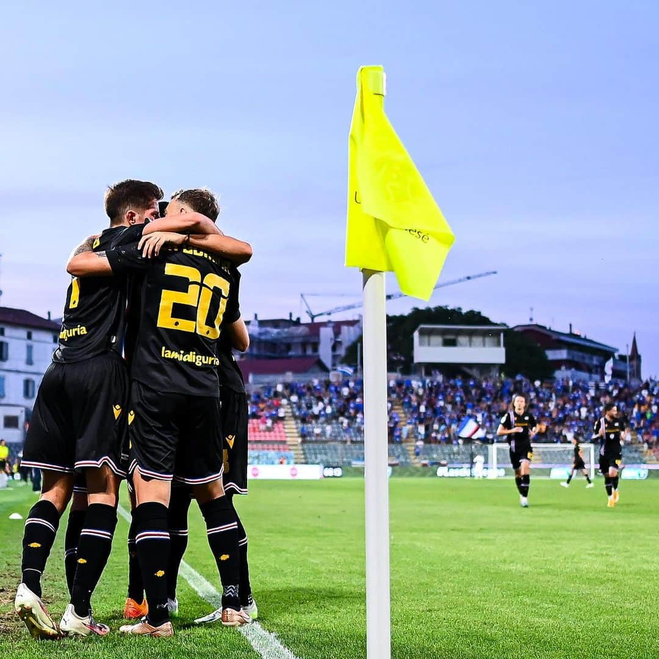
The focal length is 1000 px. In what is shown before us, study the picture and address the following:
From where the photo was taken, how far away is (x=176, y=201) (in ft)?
19.1

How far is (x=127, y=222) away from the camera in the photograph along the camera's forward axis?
19.3 feet

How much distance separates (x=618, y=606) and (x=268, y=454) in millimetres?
43189

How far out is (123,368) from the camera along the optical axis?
5617mm

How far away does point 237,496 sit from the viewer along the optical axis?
26.0 metres

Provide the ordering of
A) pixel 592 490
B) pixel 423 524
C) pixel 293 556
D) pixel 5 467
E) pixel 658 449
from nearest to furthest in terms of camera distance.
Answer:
pixel 293 556
pixel 423 524
pixel 592 490
pixel 5 467
pixel 658 449

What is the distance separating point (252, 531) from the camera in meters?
13.9

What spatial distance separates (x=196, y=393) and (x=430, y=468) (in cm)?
4203

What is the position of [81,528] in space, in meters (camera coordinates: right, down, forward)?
(-1.49, 1.19, 6.04)

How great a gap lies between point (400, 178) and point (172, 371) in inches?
88.9

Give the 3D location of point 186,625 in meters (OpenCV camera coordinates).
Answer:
(-0.83, 1.71, 5.80)

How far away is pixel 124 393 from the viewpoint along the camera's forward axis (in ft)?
18.2

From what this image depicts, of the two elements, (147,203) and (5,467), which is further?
(5,467)

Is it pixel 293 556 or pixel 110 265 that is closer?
pixel 110 265

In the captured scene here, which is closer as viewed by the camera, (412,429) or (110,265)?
(110,265)

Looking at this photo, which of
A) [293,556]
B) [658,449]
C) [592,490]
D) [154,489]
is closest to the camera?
[154,489]

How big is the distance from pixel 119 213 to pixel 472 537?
819 centimetres

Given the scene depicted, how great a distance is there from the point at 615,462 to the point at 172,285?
57.7 ft

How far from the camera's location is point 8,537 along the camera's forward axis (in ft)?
42.9

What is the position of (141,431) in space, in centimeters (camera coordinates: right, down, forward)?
(-101, 55, 539)

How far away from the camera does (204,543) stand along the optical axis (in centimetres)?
1186

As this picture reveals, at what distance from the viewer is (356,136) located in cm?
364

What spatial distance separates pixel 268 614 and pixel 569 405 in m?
58.7
